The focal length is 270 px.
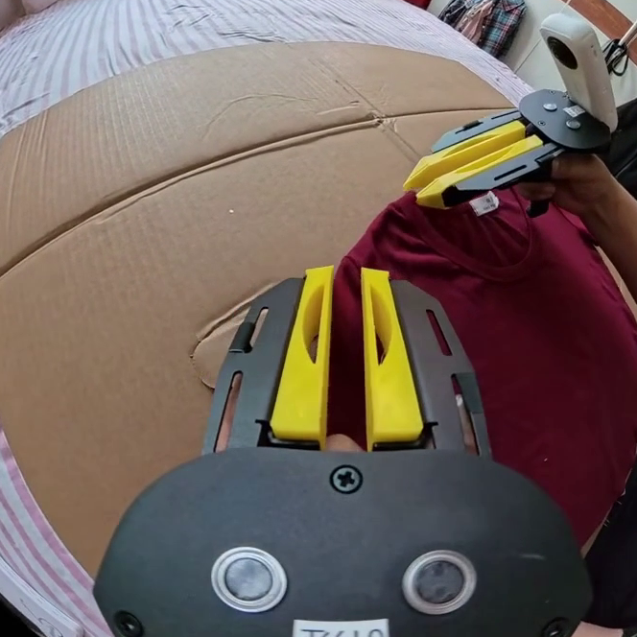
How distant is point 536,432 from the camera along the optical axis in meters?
0.242

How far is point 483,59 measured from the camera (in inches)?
32.33

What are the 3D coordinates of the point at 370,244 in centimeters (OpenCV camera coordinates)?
(5.1, -7.2, 25.4)

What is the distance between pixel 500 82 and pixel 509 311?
1285 millimetres

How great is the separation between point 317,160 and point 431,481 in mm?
331

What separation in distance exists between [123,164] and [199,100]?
0.149 meters

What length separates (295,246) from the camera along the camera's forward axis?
253 mm

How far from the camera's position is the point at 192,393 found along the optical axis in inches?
7.80

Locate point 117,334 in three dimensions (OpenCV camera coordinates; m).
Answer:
(-0.169, 0.020, 0.194)

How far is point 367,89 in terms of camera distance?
37.1 centimetres

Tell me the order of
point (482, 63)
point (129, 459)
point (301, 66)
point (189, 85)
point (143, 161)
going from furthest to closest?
point (482, 63) > point (301, 66) > point (189, 85) > point (143, 161) > point (129, 459)

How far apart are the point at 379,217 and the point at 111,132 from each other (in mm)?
362

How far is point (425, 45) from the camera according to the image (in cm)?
64.8

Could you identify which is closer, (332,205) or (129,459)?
(129,459)

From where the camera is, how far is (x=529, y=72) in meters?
1.170

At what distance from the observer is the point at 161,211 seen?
230 mm

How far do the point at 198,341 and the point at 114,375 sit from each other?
0.259 feet

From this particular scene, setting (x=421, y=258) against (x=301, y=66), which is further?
(x=301, y=66)

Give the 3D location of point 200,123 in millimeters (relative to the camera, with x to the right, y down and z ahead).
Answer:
(-157, -240, 267)

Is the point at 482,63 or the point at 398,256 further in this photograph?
the point at 482,63

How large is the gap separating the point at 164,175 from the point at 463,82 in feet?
2.884

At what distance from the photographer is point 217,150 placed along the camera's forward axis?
263mm

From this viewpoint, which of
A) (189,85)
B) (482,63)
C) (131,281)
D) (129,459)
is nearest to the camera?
(129,459)
